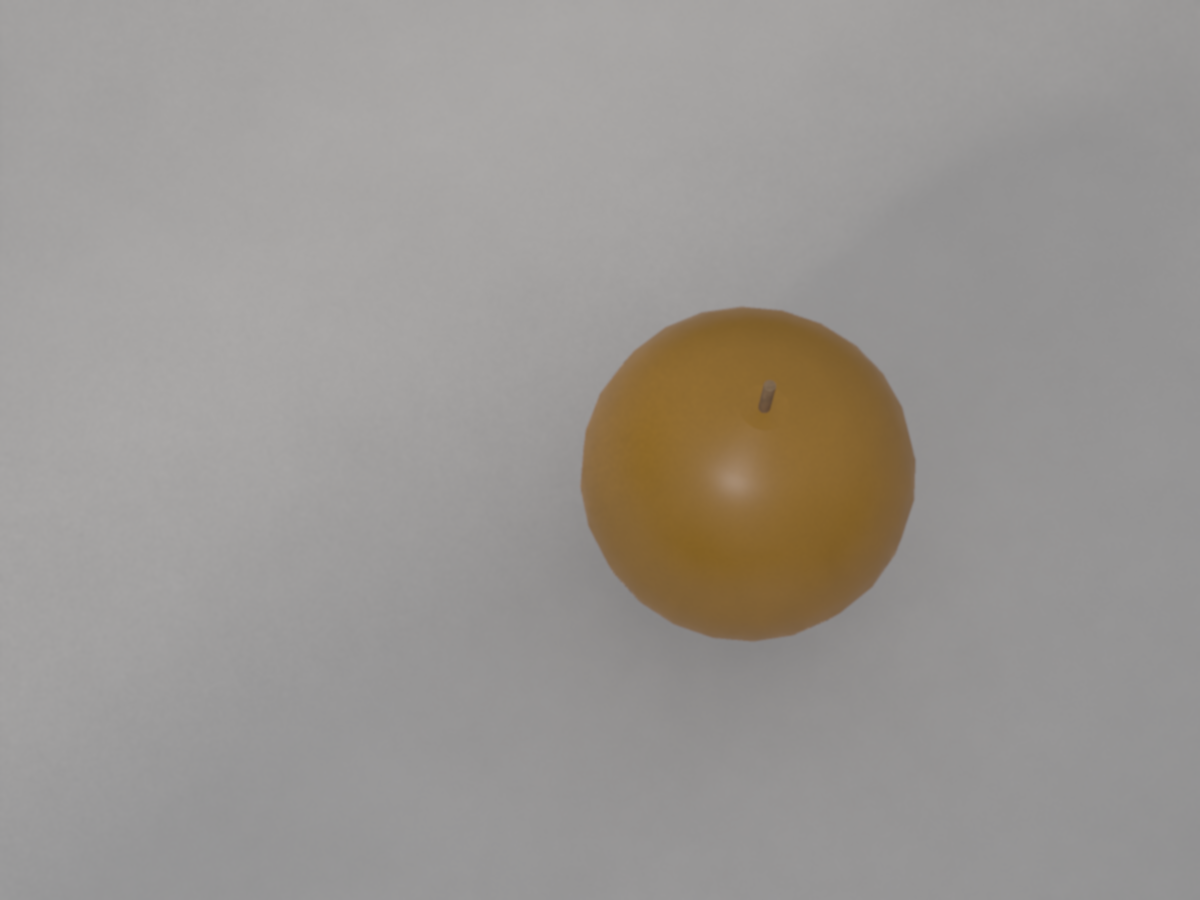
So how far away from us is the spot at <458, 558> in this picture? A rough figure will do. Reply in plain English.
The spot at <458, 558> is at a depth of 0.65 m.

Give me the depth of the spot at <807, 433>. A rough figure will do. Reply in plain English.
The spot at <807, 433> sits 0.60 m from the camera.

Depth estimate for the spot at <816, 170>, please. A rough figure will do. Reply in plain English.
The spot at <816, 170> sits 0.70 m from the camera.

Any idea how far the spot at <458, 558> is from the spot at <302, 272>? A rough figure will do. Reply in plain English.
The estimated distance from the spot at <302, 272> to the spot at <458, 558> is 0.08 m.

